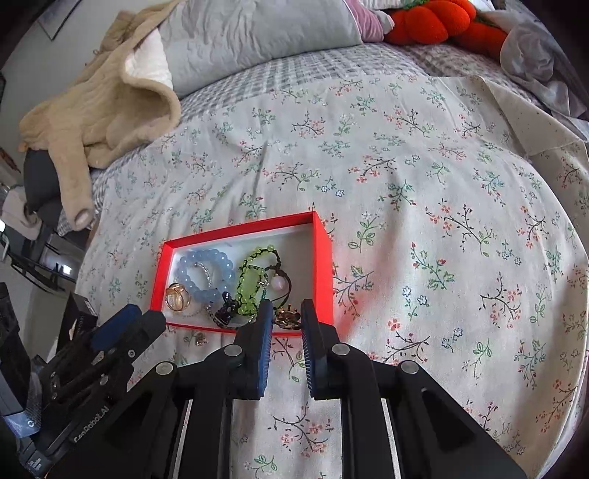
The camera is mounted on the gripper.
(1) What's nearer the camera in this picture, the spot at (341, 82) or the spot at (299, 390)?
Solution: The spot at (299, 390).
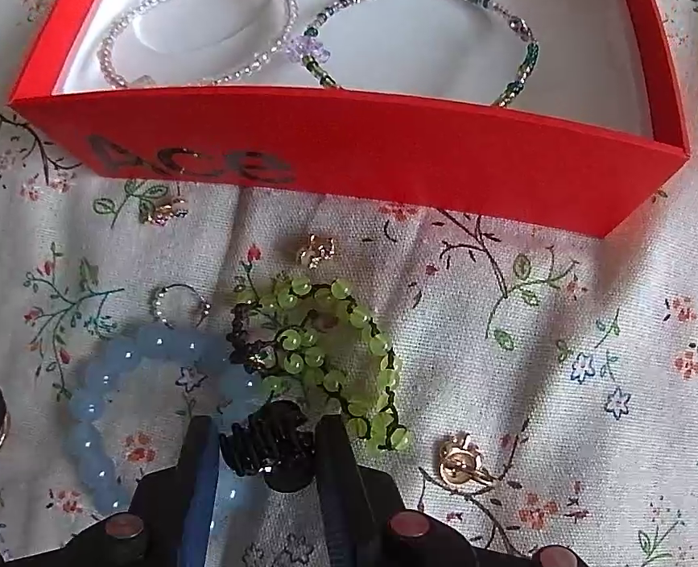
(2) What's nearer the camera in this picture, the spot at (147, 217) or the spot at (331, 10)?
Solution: The spot at (331, 10).
